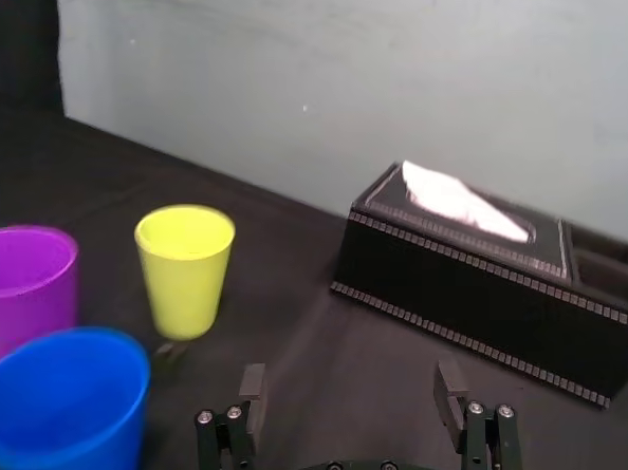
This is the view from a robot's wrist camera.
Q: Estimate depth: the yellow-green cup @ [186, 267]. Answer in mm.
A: 266 millimeters
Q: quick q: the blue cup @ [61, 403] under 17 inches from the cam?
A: yes
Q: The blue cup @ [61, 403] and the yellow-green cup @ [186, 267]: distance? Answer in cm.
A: 9.7 centimeters
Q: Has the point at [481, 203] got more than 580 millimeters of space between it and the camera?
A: no
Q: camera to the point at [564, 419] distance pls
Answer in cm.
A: 30.5 centimeters
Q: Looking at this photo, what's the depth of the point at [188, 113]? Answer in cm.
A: 87.2 centimeters
